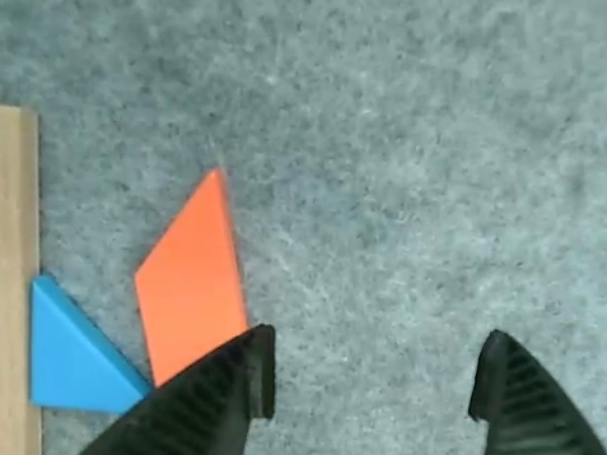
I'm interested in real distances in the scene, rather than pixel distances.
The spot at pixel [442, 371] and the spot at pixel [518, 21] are 9.3 cm apart.
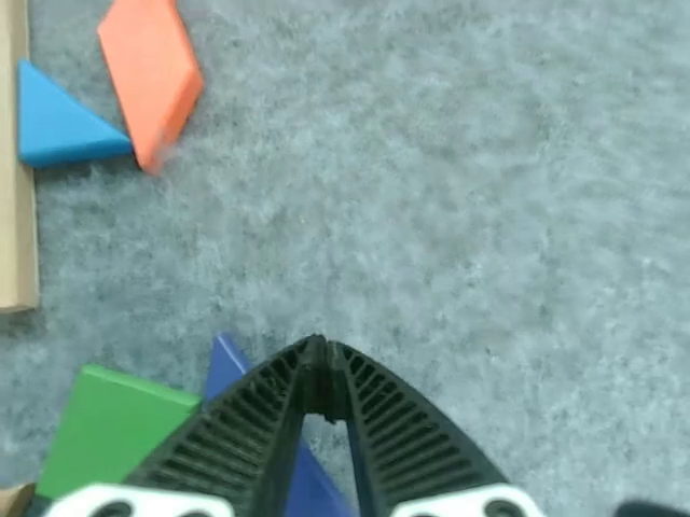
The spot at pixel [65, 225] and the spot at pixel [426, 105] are 11.5 cm apart.
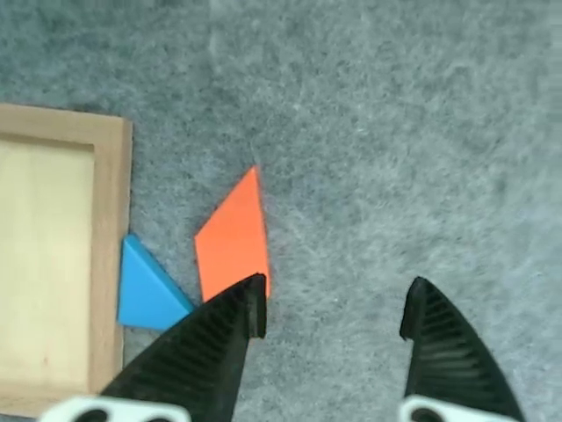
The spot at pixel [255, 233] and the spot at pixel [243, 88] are 5.3 cm apart.
